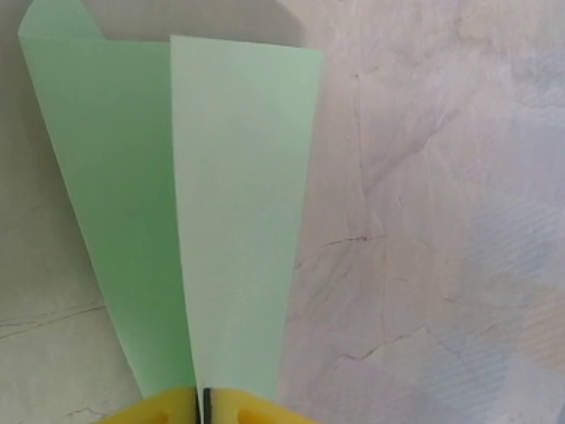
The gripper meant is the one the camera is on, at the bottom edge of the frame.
Could you tell me how far to the left or right the pale green paper plane at x=179, y=191 is from the fingers? Measure in mm.
In the left-right direction, the pale green paper plane at x=179, y=191 is displaced from the claw by 5 millimeters to the left.
What's the camera depth reading for the pale green paper plane at x=179, y=191? Measure in mm.
From the viewpoint of this photo, the pale green paper plane at x=179, y=191 is 125 millimeters away.
In the camera on the hand, the pale green paper plane at x=179, y=191 is how much up or down from the gripper center line? Measure in mm.
Relative to where the jaws point in the wrist view, the pale green paper plane at x=179, y=191 is 20 millimeters up.
